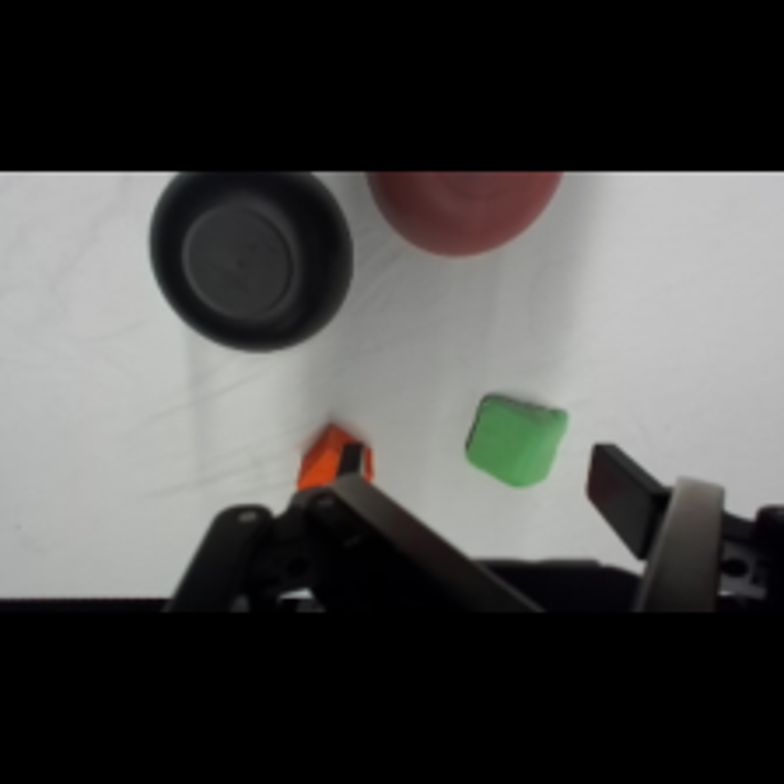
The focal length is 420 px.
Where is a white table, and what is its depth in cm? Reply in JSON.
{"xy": [701, 316], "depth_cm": 44.1}
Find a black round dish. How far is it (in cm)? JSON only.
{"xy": [253, 260], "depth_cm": 32.8}
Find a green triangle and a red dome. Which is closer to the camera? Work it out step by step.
Green triangle: pixel (516, 439), depth ≈ 42.9 cm
Red dome: pixel (463, 208), depth ≈ 35.7 cm
Depths: 35.7 < 42.9
Answer: red dome
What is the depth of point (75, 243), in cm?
37.0
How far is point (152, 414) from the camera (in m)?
0.430
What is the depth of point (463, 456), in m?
0.476
